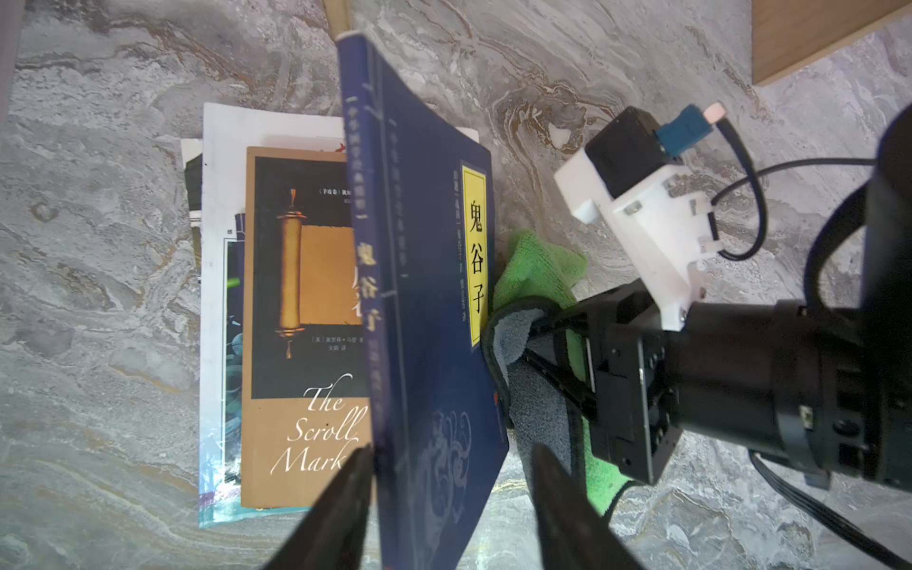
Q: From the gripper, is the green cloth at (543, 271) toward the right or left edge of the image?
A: Right.
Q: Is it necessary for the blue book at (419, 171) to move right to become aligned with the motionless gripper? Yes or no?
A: Yes.
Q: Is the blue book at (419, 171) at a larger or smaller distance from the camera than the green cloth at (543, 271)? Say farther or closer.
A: Closer.
